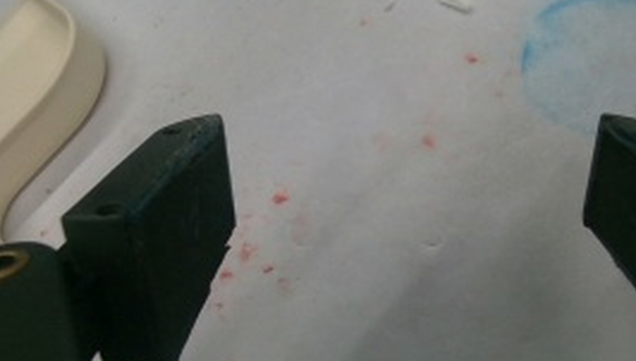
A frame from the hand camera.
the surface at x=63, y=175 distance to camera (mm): 196
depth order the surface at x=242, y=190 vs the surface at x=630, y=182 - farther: surface at x=242, y=190
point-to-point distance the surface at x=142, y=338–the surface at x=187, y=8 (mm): 163
